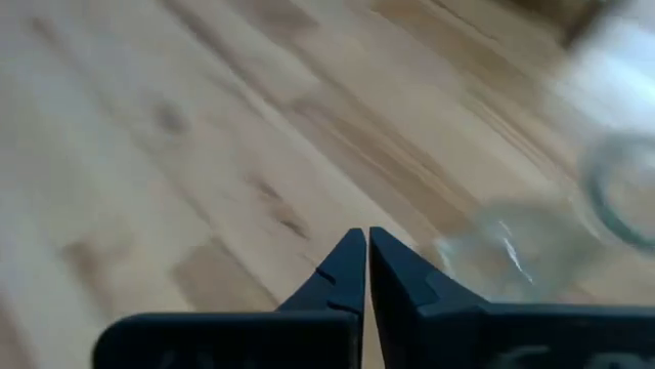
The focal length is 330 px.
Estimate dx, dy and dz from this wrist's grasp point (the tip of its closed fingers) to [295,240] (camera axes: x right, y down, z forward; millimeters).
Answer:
(-37, 19, 117)

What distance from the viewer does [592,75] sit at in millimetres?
261

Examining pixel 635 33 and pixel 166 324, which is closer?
pixel 166 324

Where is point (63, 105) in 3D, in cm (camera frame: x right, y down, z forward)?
(-23.2, -6.8, 28.2)

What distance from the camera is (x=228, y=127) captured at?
0.264 m

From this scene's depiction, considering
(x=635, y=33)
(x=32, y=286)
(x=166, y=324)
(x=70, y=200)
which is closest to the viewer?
(x=166, y=324)

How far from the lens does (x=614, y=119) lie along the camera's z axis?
0.245m

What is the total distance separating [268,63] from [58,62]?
0.644 feet

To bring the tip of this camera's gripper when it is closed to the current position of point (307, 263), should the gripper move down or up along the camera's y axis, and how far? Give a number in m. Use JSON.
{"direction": "down", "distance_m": 0.033}

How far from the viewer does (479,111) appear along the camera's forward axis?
25.5cm

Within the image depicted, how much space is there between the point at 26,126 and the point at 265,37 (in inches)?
8.44

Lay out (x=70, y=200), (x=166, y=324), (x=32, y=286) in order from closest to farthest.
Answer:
(x=166, y=324)
(x=32, y=286)
(x=70, y=200)

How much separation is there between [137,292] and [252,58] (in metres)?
0.203

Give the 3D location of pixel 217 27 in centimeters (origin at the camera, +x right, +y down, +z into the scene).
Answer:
(-10.8, -14.6, 30.6)

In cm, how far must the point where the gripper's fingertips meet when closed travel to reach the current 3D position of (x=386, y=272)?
3.4

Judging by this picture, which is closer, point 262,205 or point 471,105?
point 262,205

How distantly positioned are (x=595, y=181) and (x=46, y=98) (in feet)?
1.445

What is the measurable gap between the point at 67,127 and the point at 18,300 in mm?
135

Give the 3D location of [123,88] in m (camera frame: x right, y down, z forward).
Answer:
(-0.183, -0.083, 0.285)

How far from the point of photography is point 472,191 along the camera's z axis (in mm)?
231

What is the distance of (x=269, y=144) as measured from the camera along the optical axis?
256 millimetres

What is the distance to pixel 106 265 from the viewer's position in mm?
227

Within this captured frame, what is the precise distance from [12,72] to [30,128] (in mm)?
71

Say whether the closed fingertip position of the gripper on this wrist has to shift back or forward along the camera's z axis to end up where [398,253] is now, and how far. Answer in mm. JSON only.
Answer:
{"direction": "back", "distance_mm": 26}

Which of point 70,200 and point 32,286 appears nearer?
point 32,286

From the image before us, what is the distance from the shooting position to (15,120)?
0.912ft

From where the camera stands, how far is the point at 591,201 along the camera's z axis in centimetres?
22.3
